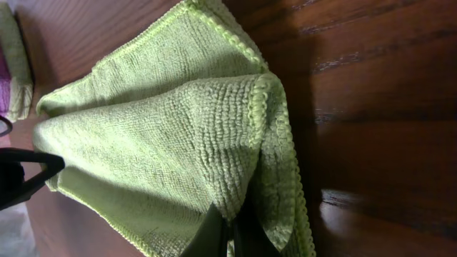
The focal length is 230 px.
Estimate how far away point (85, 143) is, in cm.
18.8
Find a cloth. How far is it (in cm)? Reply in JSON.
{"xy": [21, 86], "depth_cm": 33.1}
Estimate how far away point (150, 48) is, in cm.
11.6
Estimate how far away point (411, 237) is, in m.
0.06
